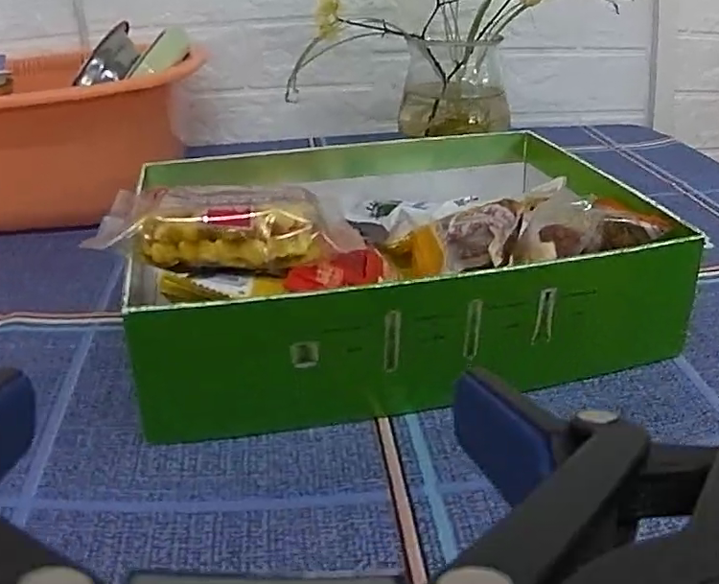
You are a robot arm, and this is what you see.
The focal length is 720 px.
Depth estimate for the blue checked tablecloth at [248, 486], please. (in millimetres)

Somewhere near 290 mm.

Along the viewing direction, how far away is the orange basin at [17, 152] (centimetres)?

49.0 cm or so.

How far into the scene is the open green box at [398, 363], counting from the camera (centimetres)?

Estimated at 31.7 cm.

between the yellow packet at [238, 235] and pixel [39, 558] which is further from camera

The yellow packet at [238, 235] is farther.

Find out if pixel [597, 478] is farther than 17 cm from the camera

No.

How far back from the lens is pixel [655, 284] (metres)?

Roughly 0.336 m.

